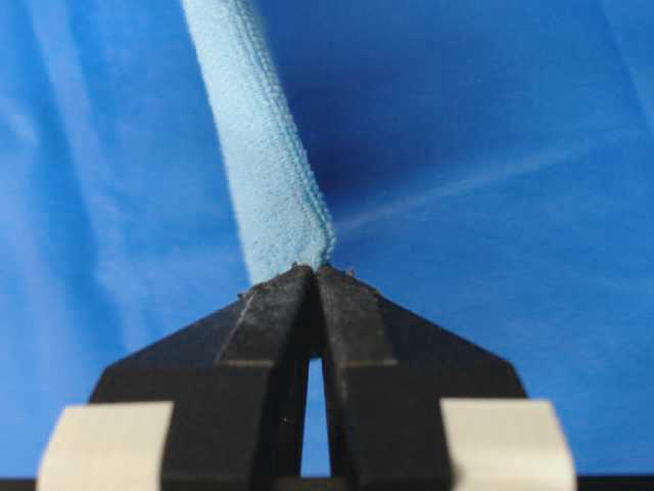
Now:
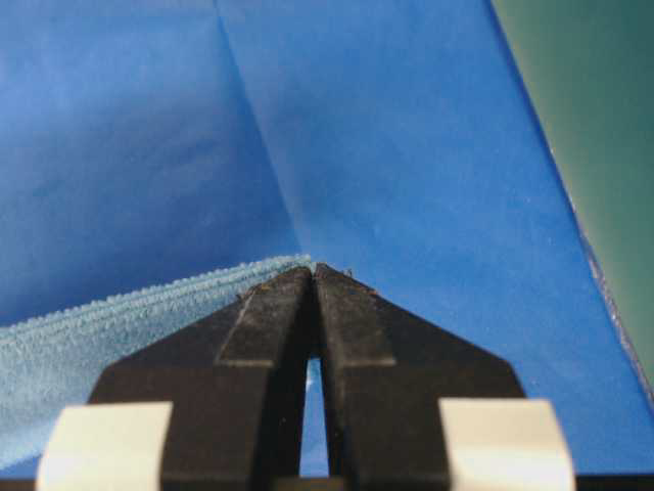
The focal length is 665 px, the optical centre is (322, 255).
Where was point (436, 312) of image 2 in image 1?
out of view
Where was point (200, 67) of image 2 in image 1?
out of view
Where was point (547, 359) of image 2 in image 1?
out of view
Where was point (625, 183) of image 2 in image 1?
out of view
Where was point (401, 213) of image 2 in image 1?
out of view
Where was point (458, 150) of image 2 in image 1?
out of view
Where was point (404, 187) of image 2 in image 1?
out of view
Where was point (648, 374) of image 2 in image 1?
out of view
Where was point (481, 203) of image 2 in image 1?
out of view
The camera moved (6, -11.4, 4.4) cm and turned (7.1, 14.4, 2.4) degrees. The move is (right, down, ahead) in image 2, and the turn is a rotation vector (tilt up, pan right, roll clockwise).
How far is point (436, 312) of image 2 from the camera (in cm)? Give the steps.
Match in image 1: out of view, so can't triangulate
Depth by eye ~ 33.0 cm
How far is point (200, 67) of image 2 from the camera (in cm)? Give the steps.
Match in image 1: out of view, so can't triangulate
Depth by eye ~ 33.7 cm
